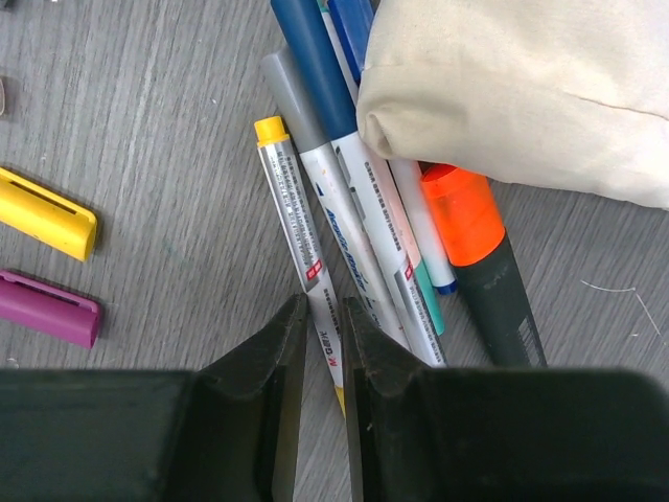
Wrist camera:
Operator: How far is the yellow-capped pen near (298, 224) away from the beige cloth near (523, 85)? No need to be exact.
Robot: about 7 centimetres
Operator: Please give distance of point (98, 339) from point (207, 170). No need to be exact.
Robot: about 7 centimetres
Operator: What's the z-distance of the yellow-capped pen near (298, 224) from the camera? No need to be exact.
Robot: about 13 centimetres
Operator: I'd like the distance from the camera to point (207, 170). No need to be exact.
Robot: about 14 centimetres
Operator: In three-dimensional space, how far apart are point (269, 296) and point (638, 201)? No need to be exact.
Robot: about 12 centimetres
